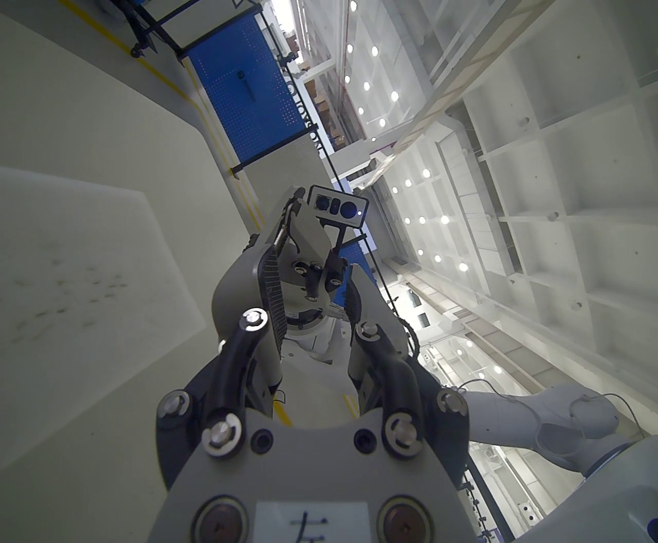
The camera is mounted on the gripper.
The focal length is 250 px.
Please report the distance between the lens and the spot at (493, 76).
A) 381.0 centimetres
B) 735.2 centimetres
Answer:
A
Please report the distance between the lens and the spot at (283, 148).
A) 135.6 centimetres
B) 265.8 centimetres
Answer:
B
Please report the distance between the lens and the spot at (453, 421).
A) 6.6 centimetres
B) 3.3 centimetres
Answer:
A
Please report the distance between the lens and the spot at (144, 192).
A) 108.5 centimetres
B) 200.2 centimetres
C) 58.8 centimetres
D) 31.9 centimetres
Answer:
D
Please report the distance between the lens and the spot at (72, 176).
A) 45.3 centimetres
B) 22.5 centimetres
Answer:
B
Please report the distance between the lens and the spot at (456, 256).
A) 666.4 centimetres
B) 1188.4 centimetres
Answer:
A
